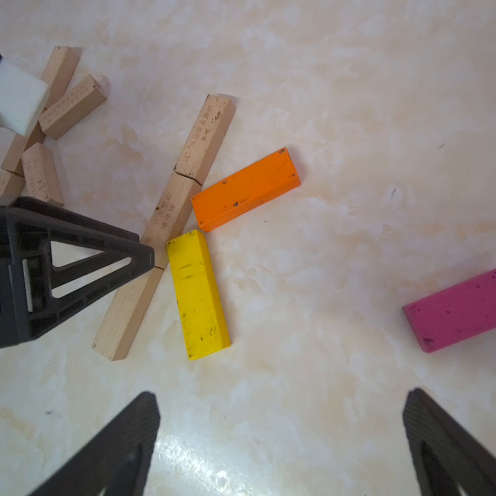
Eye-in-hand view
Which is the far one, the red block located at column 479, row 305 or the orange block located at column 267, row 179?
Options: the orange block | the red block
the orange block
